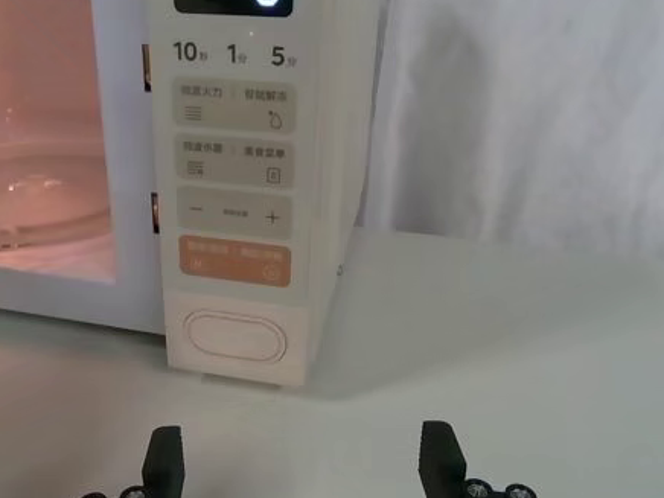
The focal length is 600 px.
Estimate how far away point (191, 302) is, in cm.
32.2
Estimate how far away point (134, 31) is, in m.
0.268
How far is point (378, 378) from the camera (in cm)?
36.3
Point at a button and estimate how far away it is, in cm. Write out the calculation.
Pixel: (230, 335)
Opposite edges: (183, 328), (285, 344)
Size in pixels = √((285 − 183)² + (344 − 328)²) = 103 px
Actual size ≈ 5.7 cm
Depth = focal length × actual size / size in pixels = 600 × 5.7 / 103 = 33.2 cm
